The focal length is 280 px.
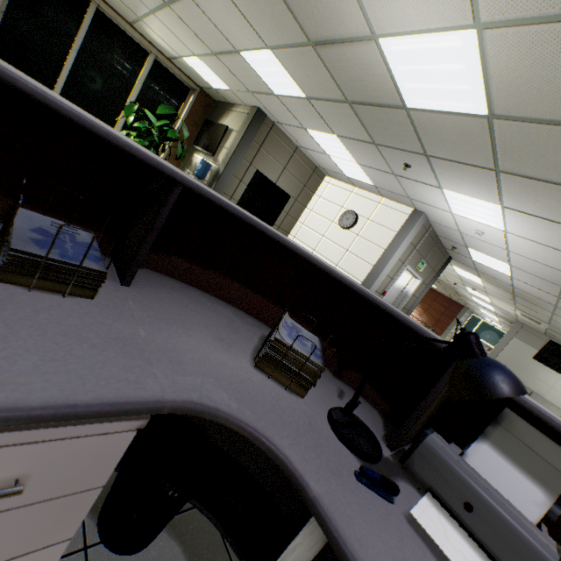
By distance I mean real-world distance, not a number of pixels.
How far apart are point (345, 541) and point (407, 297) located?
9.02 meters

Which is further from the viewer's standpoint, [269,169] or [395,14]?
[269,169]

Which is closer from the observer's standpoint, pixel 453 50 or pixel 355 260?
pixel 453 50

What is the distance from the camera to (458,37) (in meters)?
2.30

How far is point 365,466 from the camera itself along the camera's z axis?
779 millimetres

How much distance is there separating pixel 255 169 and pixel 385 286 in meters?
4.66

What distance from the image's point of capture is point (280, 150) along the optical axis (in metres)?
7.64

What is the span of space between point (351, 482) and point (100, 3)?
972 centimetres

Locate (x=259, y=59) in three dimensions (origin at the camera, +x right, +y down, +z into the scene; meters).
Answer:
(-0.35, -3.63, 4.60)

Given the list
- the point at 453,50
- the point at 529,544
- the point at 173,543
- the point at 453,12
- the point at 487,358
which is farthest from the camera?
the point at 453,50

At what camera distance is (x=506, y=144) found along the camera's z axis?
3.08 metres

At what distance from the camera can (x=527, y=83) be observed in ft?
7.60

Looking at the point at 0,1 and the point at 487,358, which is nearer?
the point at 487,358

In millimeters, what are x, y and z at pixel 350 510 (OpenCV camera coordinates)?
(161, 532, 649)

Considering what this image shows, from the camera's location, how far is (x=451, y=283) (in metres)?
13.6

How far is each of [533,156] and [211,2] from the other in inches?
180

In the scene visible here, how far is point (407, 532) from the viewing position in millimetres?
692

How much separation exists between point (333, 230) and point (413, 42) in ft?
18.7

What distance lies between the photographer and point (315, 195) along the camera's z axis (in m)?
9.09

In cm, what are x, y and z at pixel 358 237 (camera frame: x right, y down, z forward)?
(212, -116, 766)

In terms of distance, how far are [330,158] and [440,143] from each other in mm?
3670

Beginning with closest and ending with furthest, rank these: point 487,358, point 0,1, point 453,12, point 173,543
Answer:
point 487,358 → point 173,543 → point 453,12 → point 0,1

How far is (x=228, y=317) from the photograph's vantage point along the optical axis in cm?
123
